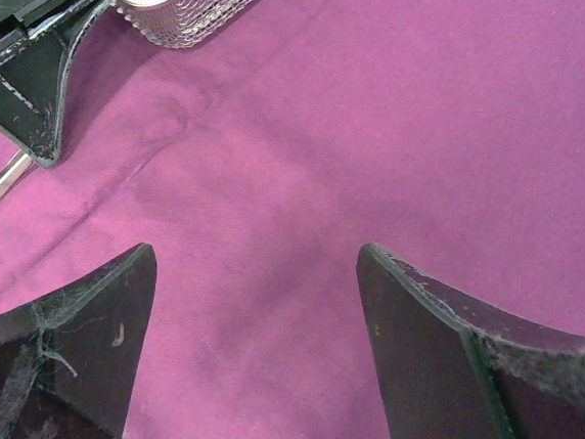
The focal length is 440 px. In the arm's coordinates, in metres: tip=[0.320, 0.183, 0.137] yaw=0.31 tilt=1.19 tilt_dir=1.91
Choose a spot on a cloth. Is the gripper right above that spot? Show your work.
Cloth: at (430, 106)
Spot straight below the gripper: (277, 292)
Gap right in the image ~ 0.105 m
Gap up in the image ~ 0.120 m
Image right, in the arm's axes = (cos(yaw), sin(yaw)) = (cos(0.31), sin(0.31)) = (0.952, 0.305)
Image up, in the arm's axes = (-sin(yaw), cos(yaw)) = (-0.305, 0.952)
Move = gap right * image right + gap up * image up = 0.105 * (0.952, 0.305) + 0.120 * (-0.305, 0.952) = (0.063, 0.146) m
Target = tip + move = (0.320, 0.183) + (0.063, 0.146) = (0.383, 0.329) m
Distance to move = sqrt(0.063**2 + 0.146**2) = 0.159 m
Lined up (within 0.02 m)? 0.159 >= 0.02, so no
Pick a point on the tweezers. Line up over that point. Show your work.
Tweezers: at (19, 163)
Spot straight below the gripper: (277, 292)
Gap right in the image ~ -0.180 m
Gap up in the image ~ 0.091 m
Image right, in the arm's axes = (cos(yaw), sin(yaw)) = (cos(0.31), sin(0.31)) = (0.952, 0.305)
Image up, in the arm's axes = (-sin(yaw), cos(yaw)) = (-0.305, 0.952)
Move = gap right * image right + gap up * image up = -0.180 * (0.952, 0.305) + 0.091 * (-0.305, 0.952) = (-0.199, 0.032) m
Target = tip + move = (0.320, 0.183) + (-0.199, 0.032) = (0.121, 0.215) m
Distance to move = sqrt((-0.199)**2 + 0.032**2) = 0.202 m
Lined up before moving (within 0.02 m)? 0.202 >= 0.02, so no
